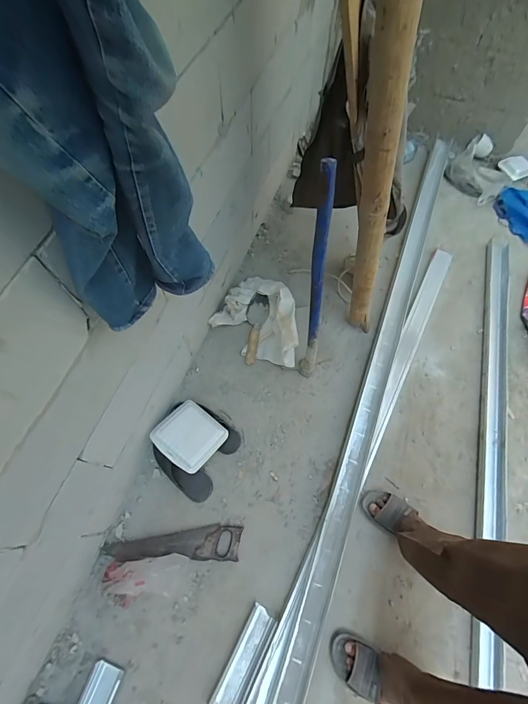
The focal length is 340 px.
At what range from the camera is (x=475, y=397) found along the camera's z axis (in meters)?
1.281

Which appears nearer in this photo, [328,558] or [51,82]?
[51,82]

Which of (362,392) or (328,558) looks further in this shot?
(362,392)

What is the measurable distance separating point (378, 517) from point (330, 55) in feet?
6.378

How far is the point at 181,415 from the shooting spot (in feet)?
3.614

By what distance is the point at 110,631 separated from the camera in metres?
0.960

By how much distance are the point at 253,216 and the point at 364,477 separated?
43.21 inches

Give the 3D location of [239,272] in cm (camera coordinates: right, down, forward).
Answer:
(-10.4, -34.0, 147.8)

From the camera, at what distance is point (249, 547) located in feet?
3.445

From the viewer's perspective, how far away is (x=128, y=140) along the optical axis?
12.23 inches

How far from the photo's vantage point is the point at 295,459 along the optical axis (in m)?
1.164

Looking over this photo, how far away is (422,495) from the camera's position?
1.130 metres

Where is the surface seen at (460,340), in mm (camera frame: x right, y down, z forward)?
(780, -46, 1368)

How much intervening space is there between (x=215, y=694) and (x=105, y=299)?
3.525 ft

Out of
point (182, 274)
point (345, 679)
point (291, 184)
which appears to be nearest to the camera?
point (182, 274)

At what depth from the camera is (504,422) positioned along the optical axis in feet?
4.086

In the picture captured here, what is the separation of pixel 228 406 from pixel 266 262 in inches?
25.86

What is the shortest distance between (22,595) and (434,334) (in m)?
1.476

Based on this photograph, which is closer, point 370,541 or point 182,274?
point 182,274

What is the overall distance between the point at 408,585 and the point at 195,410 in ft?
2.728

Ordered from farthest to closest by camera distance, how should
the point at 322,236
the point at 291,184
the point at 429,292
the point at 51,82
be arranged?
the point at 291,184 → the point at 429,292 → the point at 322,236 → the point at 51,82

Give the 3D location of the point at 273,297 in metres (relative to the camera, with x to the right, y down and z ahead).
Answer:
(0.036, -0.208, 1.324)

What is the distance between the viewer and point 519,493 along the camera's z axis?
1136 mm
